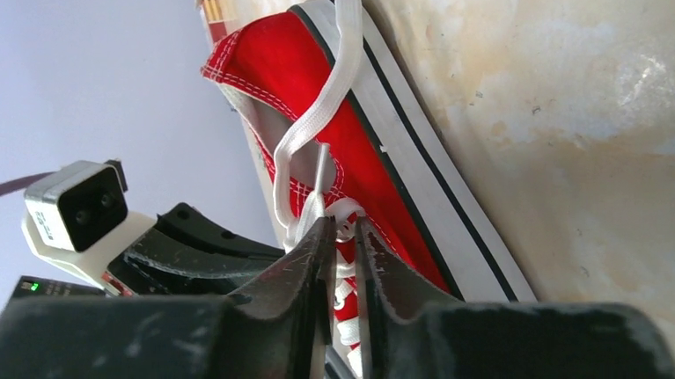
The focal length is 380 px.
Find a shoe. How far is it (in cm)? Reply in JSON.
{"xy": [305, 73], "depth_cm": 15.6}
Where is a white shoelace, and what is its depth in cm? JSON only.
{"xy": [316, 119], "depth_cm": 14.3}
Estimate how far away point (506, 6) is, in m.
0.103
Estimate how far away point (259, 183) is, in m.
0.699
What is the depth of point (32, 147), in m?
0.573
